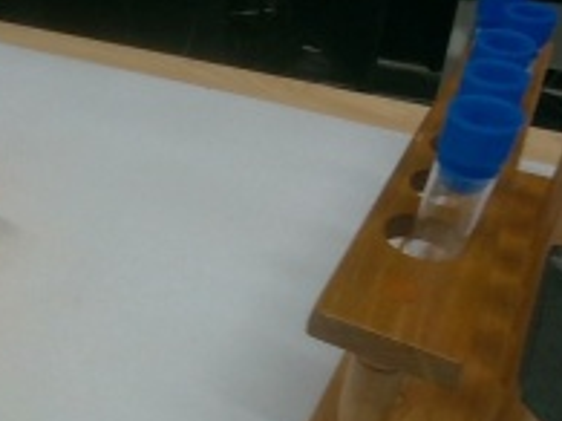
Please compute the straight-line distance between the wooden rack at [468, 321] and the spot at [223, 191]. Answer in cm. 21.9 cm
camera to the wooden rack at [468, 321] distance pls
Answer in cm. 15.7 cm
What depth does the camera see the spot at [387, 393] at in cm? 17.6 cm
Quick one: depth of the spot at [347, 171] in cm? 38.8 cm
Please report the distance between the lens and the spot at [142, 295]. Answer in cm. 27.8 cm
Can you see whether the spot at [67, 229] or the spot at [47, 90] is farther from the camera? the spot at [47, 90]
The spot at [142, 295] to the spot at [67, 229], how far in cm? 6.9 cm
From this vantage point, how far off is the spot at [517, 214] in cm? 33.4 cm
